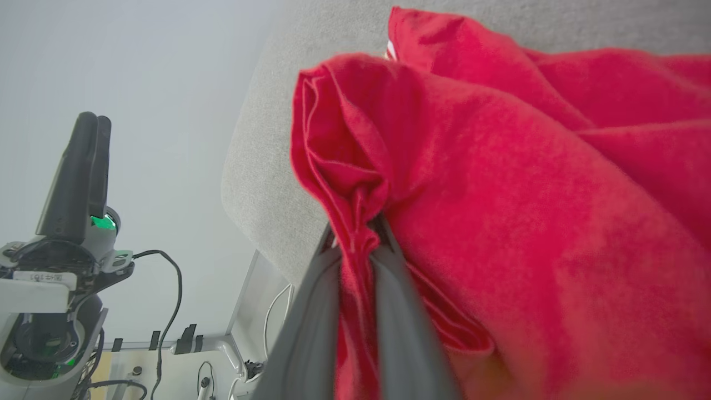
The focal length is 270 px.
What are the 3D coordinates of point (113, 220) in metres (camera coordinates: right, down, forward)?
(-0.213, 0.020, 0.233)

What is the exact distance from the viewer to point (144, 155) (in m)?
0.597

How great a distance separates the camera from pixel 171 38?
1.689 feet

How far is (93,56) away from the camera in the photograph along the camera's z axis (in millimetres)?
474

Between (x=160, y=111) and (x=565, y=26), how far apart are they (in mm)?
692

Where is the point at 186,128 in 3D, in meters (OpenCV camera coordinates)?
(-0.382, -0.157, 0.611)

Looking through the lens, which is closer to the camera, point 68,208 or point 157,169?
point 68,208

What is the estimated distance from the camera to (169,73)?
0.545 meters

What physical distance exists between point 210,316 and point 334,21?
101.6 centimetres

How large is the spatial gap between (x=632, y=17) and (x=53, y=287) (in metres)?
0.360

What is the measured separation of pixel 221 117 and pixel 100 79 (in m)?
0.223

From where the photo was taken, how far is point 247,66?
1.930ft

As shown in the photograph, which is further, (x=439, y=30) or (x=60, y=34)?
(x=60, y=34)

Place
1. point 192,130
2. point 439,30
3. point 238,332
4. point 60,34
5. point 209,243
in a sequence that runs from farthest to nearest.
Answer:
point 238,332
point 209,243
point 192,130
point 60,34
point 439,30

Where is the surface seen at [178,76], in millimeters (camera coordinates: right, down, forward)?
(-365, -252, 553)

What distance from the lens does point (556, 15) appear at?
11.8 centimetres

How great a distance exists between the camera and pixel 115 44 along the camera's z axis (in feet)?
1.580

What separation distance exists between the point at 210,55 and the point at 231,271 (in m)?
0.649

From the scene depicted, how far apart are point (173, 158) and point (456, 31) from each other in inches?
27.17

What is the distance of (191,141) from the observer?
629mm

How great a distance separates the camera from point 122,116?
541 millimetres

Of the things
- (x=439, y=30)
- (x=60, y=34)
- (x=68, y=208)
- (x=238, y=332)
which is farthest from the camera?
(x=238, y=332)

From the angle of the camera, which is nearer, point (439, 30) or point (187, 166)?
point (439, 30)
